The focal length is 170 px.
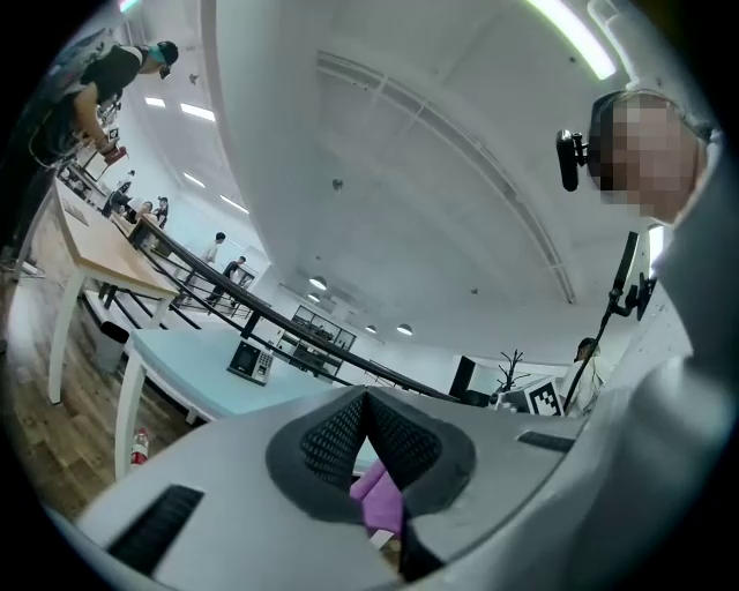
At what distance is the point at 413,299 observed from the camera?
4356 millimetres

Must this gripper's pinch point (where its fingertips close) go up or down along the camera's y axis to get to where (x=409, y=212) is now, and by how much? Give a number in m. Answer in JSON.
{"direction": "up", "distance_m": 1.383}

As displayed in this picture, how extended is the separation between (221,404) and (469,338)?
5.17 m

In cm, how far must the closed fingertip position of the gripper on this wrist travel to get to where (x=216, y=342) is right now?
91.5

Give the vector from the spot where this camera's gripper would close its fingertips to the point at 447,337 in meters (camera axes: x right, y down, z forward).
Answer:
(2.266, 1.180, 4.682)

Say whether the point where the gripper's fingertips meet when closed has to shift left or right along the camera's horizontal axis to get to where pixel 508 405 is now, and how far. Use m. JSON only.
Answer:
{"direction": "right", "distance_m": 0.179}

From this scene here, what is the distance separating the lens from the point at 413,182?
85.71 inches

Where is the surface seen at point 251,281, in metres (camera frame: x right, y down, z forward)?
(-3.713, -0.459, 4.837)

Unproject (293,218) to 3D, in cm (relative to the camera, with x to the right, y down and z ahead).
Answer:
(-172.6, -175.5, 359.3)

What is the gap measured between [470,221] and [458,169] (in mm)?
769

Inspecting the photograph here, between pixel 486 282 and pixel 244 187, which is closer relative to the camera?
pixel 244 187

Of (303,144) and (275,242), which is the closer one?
(303,144)

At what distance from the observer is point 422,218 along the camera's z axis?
8.473ft

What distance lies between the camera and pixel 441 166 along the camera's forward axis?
1.83 m

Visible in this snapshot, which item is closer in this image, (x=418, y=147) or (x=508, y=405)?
(x=508, y=405)

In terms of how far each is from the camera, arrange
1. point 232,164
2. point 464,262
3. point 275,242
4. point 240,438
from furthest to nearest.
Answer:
point 275,242, point 464,262, point 232,164, point 240,438

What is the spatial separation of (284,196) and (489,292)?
4291 mm

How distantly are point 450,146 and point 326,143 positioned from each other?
1.82 metres

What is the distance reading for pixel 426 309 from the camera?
4389mm

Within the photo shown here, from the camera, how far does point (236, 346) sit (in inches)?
30.20

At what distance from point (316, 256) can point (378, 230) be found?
236.7 centimetres

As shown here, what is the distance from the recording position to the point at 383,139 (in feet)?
5.99

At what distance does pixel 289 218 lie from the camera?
3.48m

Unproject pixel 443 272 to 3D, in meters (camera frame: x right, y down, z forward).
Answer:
(1.445, -0.444, 3.232)

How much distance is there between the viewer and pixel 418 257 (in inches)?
128.59

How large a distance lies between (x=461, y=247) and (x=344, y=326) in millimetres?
5742

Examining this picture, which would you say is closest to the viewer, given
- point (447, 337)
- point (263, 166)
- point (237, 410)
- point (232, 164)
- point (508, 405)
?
point (508, 405)
